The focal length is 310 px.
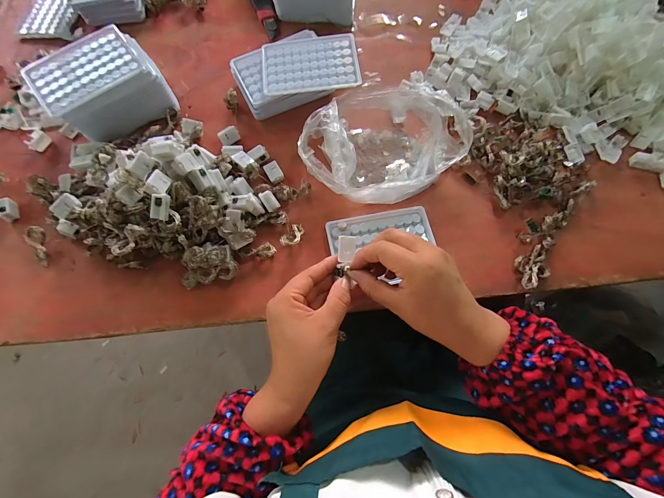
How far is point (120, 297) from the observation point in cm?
37.1

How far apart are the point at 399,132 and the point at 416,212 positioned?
0.445 ft

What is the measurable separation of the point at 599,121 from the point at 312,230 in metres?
0.456

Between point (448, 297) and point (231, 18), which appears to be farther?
point (231, 18)

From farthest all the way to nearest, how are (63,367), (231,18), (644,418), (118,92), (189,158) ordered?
1. (63,367)
2. (231,18)
3. (118,92)
4. (189,158)
5. (644,418)

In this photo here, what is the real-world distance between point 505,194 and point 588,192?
0.126 m

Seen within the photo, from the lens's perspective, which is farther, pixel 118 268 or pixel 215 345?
pixel 215 345

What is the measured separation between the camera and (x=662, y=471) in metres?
0.226

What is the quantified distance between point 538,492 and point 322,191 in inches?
14.10

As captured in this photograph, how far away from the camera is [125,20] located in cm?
51.1

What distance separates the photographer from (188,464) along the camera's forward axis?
0.264m

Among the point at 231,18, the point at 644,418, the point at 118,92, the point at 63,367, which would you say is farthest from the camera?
the point at 63,367

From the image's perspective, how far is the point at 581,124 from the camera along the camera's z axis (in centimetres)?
44.6

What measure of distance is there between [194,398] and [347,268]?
2.457ft

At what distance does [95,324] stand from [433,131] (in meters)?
0.483

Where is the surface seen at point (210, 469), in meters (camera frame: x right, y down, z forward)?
(-0.102, 0.184, 0.258)

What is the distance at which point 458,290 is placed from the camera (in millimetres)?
270

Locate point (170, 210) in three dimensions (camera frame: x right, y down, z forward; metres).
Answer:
(-0.172, -0.041, 0.330)

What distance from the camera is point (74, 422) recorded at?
77.9cm

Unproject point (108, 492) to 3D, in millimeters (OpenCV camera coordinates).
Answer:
(-527, 576, 730)

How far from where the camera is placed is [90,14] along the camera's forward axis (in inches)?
19.62

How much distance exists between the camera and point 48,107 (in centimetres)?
37.4
